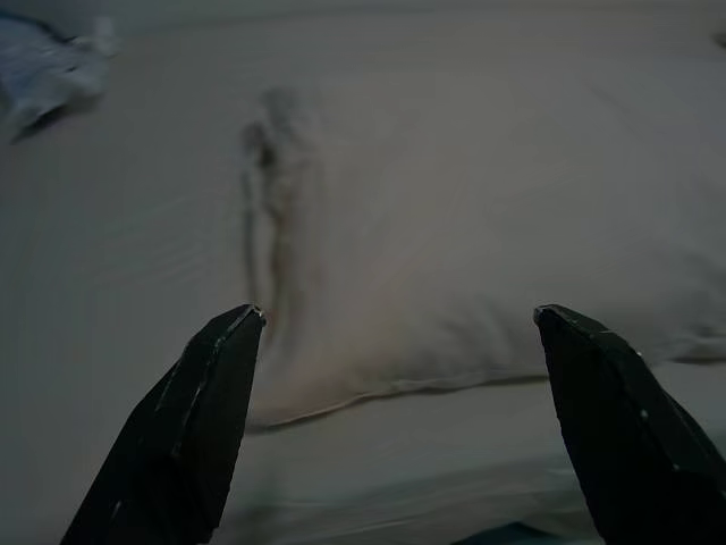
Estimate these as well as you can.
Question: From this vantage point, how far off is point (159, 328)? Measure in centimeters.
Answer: About 44.9 centimeters.

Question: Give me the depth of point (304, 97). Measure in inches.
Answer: I'd estimate 19.4 inches.

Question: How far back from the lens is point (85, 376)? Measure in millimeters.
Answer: About 424 millimeters from the camera.

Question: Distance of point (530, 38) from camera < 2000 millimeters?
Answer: yep

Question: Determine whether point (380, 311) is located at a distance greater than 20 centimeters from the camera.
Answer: yep

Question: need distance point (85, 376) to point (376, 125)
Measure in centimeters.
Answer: They're about 35.9 centimeters apart.

